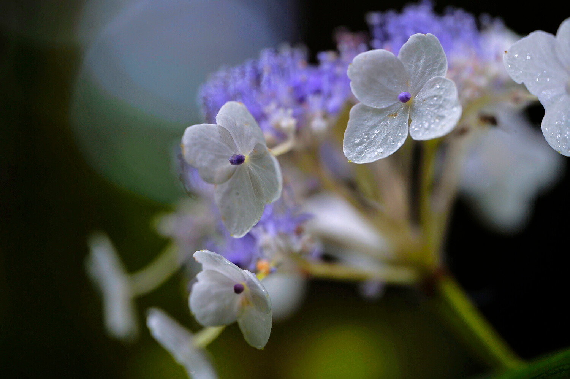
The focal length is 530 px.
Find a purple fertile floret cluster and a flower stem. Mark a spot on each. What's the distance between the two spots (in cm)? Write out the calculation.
Purple fertile floret cluster: pixel (285, 84), depth ≈ 12.1 cm
Flower stem: pixel (361, 273), depth ≈ 13.8 cm
Offset across the image ≈ 5.0 cm
Depth offset = 13.8 − 12.1 = 1.7 cm
Straight-line distance = √(offset across the image² + depth offset²) = √(5.0² + 1.7²) = 5.3 cm
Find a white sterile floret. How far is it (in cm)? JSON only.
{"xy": [234, 165], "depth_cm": 9.5}
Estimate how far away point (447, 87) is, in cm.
9.0
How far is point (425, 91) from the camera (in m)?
0.091
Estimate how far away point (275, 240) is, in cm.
11.6
